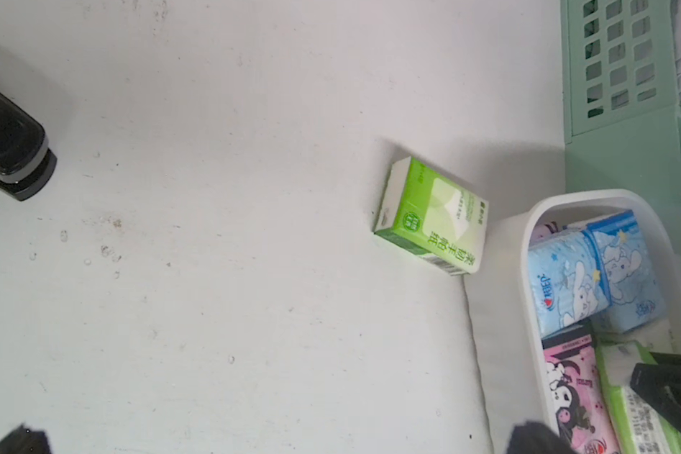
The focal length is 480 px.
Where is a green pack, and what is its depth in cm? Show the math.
Position in the image: (431, 217)
Edges: (384, 190), (483, 242)
Size in pixels = sqrt((483 - 384)^2 + (242 - 190)^2) = 112 px
Real size: about 7.8 cm
Distance = focal length * real size / size in pixels = 480 * 7.8 / 112 = 33.4 cm
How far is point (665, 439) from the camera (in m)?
0.303
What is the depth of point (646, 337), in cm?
34.7
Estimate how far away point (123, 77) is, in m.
0.288
